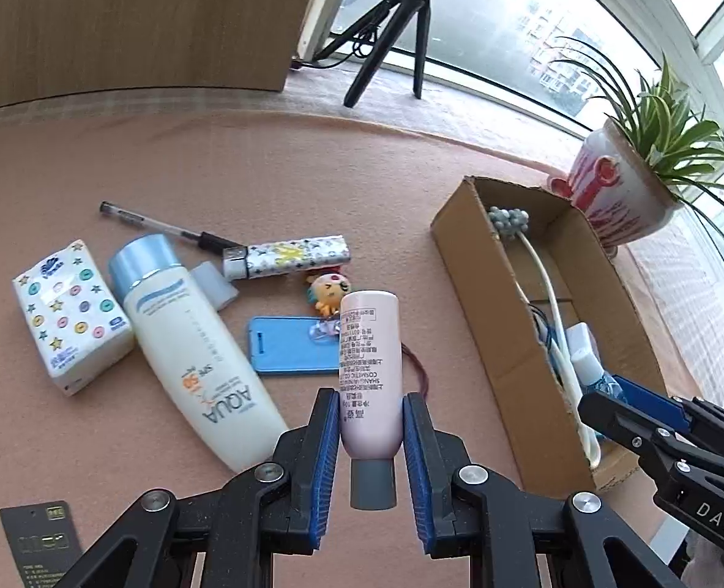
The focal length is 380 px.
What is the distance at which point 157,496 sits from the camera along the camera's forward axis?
0.208ft

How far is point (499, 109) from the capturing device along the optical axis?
602 millimetres

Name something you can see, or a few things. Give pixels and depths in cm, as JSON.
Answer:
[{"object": "blue bottle", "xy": [592, 368], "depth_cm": 26.9}, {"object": "pale pink tube", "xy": [370, 368], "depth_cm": 11.2}, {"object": "sunscreen bottle", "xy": [191, 344], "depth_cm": 17.6}]

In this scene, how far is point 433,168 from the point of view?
1.267 ft

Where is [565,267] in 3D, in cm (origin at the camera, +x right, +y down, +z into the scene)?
(22.0, -3.0, 36.4)

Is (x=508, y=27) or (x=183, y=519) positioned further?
(x=508, y=27)

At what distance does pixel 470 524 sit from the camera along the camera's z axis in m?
0.063

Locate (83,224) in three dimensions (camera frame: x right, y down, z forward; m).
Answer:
(-0.195, -0.049, 0.207)

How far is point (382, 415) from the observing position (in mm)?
108

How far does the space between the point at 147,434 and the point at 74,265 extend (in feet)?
0.334

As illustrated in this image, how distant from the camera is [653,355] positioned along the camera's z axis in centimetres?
27.3

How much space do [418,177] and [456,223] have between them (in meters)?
0.098

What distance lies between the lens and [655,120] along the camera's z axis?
31.0 centimetres

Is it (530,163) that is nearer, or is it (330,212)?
(330,212)

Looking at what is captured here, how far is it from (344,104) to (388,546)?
427 mm

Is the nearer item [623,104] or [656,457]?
[656,457]

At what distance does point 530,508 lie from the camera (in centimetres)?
6.7

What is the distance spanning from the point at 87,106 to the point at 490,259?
0.395m
